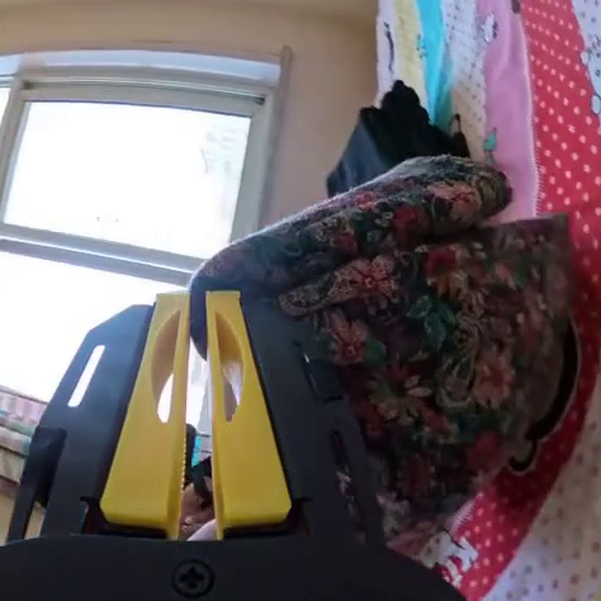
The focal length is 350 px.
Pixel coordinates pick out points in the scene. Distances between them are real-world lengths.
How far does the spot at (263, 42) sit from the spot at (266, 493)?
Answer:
roughly 1446mm
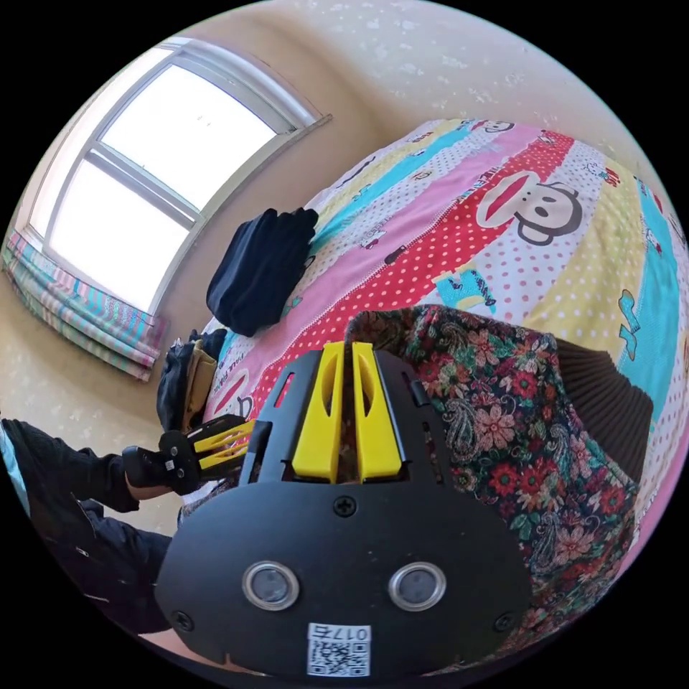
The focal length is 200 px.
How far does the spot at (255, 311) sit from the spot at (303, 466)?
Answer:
roughly 370mm
